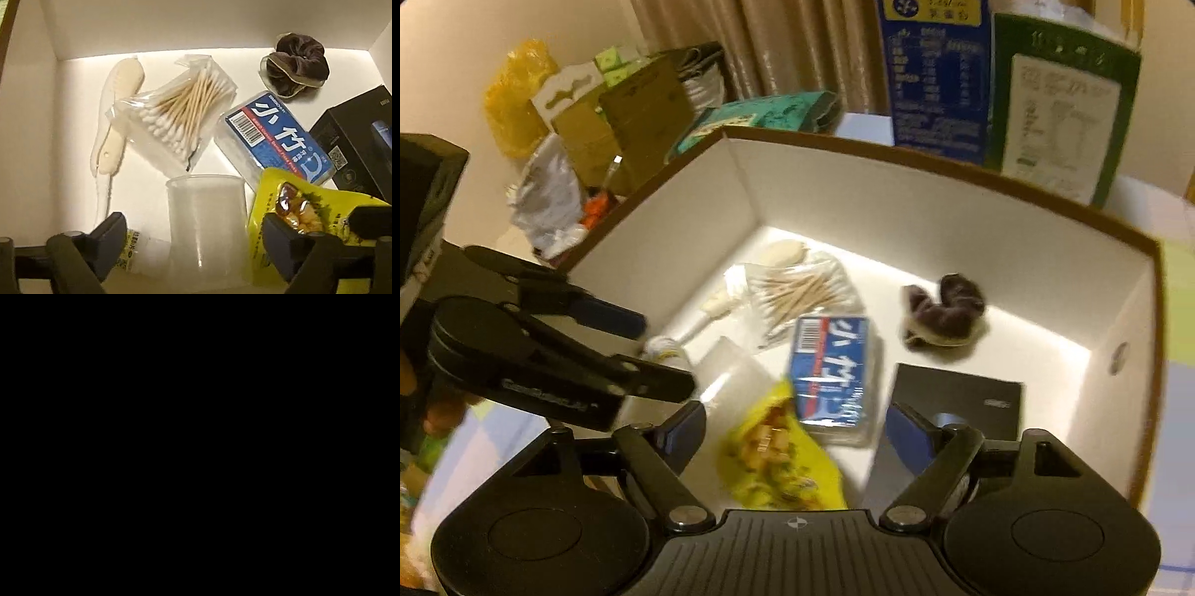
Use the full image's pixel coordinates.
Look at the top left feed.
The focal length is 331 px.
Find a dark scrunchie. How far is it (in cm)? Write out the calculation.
Pixel: (295, 63)
Edges: (274, 50), (321, 87)
Size in the image = sqrt((321 - 274)^2 + (87 - 50)^2) = 60 px
Actual size: about 4.9 cm
Depth = focal length * actual size / size in the image = 331 * 4.9 / 60 = 27.0 cm
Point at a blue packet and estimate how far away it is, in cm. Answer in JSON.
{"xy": [278, 139], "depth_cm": 22.5}
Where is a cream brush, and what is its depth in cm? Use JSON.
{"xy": [114, 121], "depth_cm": 23.0}
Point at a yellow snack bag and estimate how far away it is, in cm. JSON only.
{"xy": [304, 210], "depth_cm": 19.6}
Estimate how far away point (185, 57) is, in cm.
25.6
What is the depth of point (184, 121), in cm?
23.6
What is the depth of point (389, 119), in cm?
23.3
